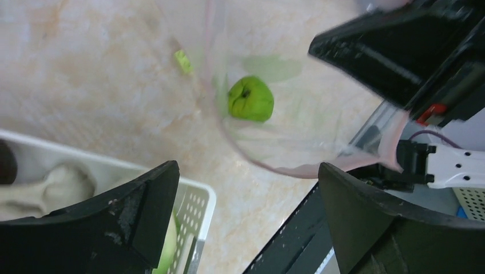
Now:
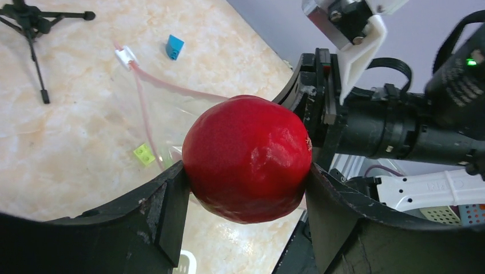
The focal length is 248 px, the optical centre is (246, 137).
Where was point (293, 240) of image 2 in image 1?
[315, 191]
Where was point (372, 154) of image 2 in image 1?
moved
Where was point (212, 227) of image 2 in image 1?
[234, 164]
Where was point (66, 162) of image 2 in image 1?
[84, 66]
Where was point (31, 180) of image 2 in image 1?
[45, 78]
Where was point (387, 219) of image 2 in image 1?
on the gripper
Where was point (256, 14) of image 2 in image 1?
out of view
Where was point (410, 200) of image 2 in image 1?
[467, 177]
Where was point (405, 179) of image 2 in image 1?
[468, 153]
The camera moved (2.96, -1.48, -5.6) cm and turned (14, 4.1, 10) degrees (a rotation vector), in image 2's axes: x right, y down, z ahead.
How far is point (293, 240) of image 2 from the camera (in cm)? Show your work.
Same point in image 1: (315, 191)
Lens distortion: small
Corrected for the turn = (315, 191) rotated by (-14, -4.1, -10) degrees = (315, 245)
Disparity in x = 315 - 293 = 22 px
Pixels from centre = 315 - 246 = 69 px
Depth = (focal length * move right - pixels from centre * move ahead) / disparity = (248 * 2.96 - 69 * (-5.6)) / 22 = (734.08 - (-386.4)) / 22 = 1120.48 / 22 = 50.9 cm
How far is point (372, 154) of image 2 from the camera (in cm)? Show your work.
Same point in image 1: it moved, so can't triangulate
Depth: about 19.9 cm
